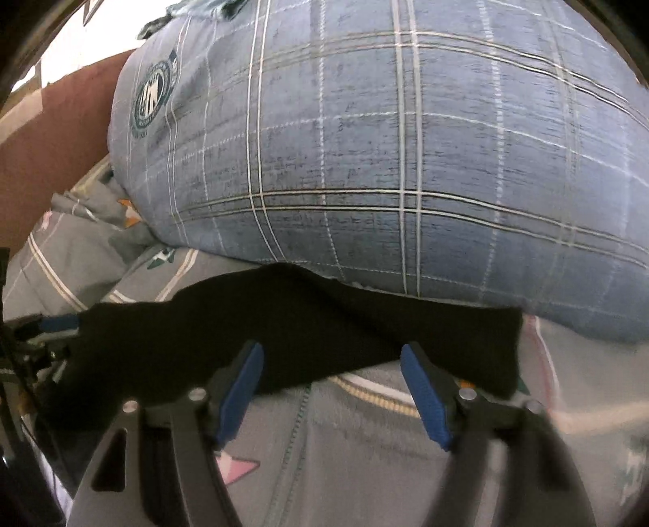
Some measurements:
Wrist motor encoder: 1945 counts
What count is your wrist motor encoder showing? The wrist motor encoder is showing 1945 counts.
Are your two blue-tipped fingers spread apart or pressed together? They are spread apart.
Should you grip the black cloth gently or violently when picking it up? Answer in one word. Gently
What distance is the pillow located at (385, 154) from the camera at? About 7.7 inches
From the camera, how far is the spot located at (365, 320)? About 8.1 inches
Say which is more distant from the camera: the spot at (464, 401) or the spot at (240, 166). The spot at (240, 166)
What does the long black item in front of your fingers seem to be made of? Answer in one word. Fabric
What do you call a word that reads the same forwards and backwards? It is called a palindrome.
